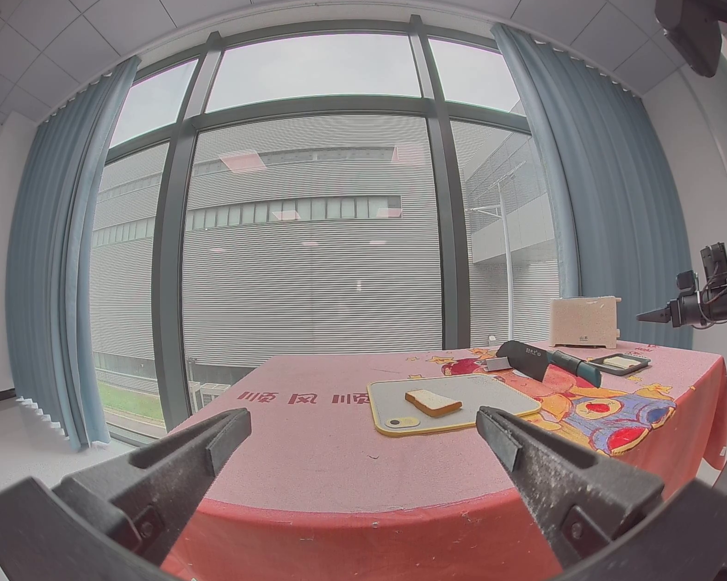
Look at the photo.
Q1. Check if the spot at (210,440) is closer to camera than the spot at (489,216). Reply YES or NO.
A1. YES

Q2. depth from camera for the spot at (513,295)
Reply in plain English.
A2. It's about 113.9 cm away.

Q3. Q: distance between the spot at (282,340) and the spot at (489,216)? Reply in plain English.
A3. They're about 119.8 cm apart.

Q4. Could you estimate how far the spot at (282,340) is from the camera? Reply in plain English.
A4. That's 111.8 cm.

